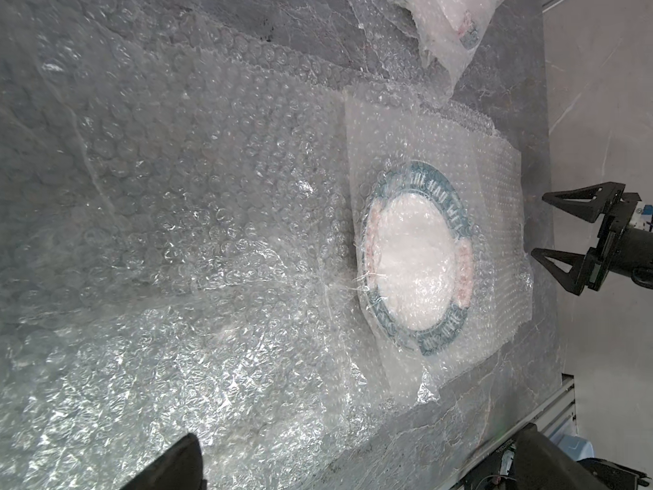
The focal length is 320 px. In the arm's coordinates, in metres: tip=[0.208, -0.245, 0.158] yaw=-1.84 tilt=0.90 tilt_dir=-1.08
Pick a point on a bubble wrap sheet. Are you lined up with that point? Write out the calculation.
Bubble wrap sheet: pixel (132, 268)
Going straight down, the gripper lands at: (210, 386)
Gap right in the picture ≈ -0.043 m
Gap up in the picture ≈ 0.065 m
Picture right, in the arm's axes = (cos(yaw), sin(yaw)) = (cos(-1.84), sin(-1.84)) = (-0.266, -0.964)
Picture up, in the arm's axes = (-sin(yaw), cos(yaw)) = (0.964, -0.266)
Move = gap right × picture right + gap up × picture up = -0.043 × (-0.266, -0.964) + 0.065 × (0.964, -0.266) = (0.074, 0.024) m
Goal = tip + move = (0.208, -0.245) + (0.074, 0.024) = (0.282, -0.221) m
Distance to move = √(0.074² + 0.024²) = 0.078 m
Lined up (within 0.02 m)? 0.078 ≥ 0.02, so no
